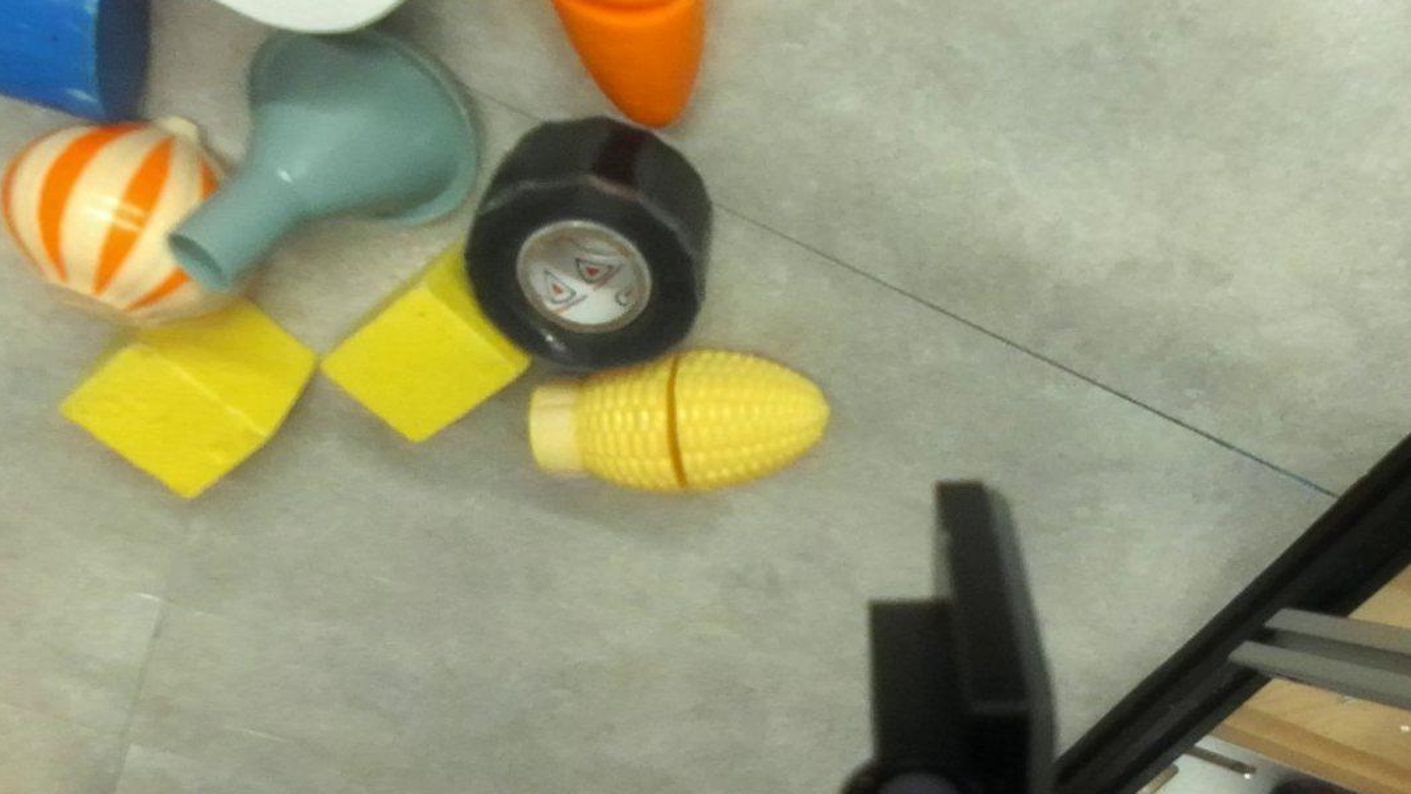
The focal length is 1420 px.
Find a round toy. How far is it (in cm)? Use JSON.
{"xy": [99, 207], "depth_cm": 30.8}
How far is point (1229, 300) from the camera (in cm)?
37.1
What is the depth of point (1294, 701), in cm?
46.9
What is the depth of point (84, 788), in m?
0.535
